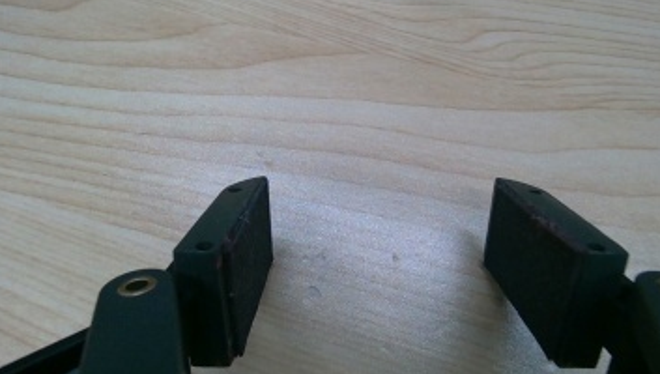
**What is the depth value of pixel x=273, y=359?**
I'd estimate 9.4 centimetres.

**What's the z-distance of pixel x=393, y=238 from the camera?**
Approximately 10.8 centimetres.

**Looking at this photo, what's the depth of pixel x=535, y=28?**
Roughly 14.8 centimetres.

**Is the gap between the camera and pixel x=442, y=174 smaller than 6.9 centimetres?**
nope

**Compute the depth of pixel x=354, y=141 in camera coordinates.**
Approximately 12.4 centimetres.

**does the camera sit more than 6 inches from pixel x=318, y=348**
nope

